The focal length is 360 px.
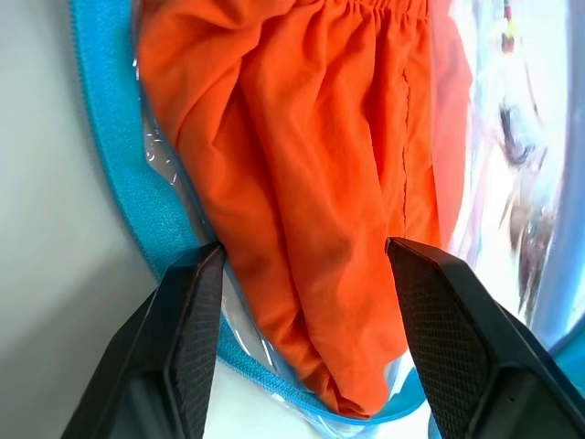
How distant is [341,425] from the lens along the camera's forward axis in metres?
0.145

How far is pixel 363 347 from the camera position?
0.402 feet

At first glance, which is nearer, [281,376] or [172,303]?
[172,303]

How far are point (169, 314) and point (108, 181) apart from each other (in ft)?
0.125

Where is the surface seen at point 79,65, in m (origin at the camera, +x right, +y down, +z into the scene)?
(-0.045, -0.033, 0.076)

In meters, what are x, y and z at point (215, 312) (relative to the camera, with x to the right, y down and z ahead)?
(-0.018, 0.022, 0.086)

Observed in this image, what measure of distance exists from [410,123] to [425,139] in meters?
0.014

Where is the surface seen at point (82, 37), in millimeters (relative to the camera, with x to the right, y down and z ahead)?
(-43, -38, 74)

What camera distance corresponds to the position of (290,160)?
0.093m

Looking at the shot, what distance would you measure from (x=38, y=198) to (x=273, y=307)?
2.55 inches

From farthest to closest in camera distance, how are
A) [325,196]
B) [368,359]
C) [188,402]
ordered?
[368,359]
[325,196]
[188,402]

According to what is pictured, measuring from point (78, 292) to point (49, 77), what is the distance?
0.047m

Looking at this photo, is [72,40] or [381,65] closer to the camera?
[72,40]

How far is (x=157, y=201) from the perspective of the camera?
3.45 inches

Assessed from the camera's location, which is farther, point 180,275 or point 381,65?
point 381,65

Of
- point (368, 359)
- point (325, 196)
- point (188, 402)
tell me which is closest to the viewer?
point (188, 402)

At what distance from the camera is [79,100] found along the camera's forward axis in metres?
0.080

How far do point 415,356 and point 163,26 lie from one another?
3.73 inches

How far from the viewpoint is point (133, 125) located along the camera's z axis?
0.267 feet

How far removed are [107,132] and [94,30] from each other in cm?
2.1

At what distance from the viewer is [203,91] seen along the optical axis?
0.081m

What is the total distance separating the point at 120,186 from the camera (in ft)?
0.272

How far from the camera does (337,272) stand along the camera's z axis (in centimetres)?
10.5
